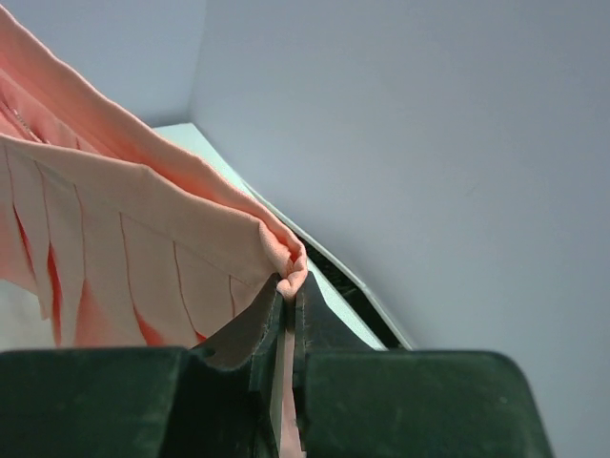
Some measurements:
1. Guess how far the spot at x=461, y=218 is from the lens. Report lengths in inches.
Roughly 23.6 inches from the viewpoint.
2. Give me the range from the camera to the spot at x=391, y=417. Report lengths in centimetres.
The spot at x=391, y=417 sits about 3.0 centimetres away.
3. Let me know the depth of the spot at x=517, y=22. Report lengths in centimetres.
I'd estimate 47.3 centimetres.
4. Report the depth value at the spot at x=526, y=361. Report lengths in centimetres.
Roughly 60.1 centimetres from the viewpoint.
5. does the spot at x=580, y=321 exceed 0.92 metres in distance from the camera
No.
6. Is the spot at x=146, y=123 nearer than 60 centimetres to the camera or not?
No.
